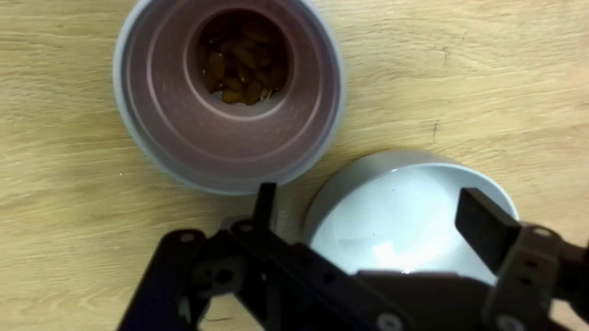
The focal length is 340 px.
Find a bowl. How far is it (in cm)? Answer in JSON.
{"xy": [228, 147], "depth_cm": 18.9}
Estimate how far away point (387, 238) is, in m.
0.322
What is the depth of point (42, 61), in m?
0.229
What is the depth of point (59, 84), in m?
0.235
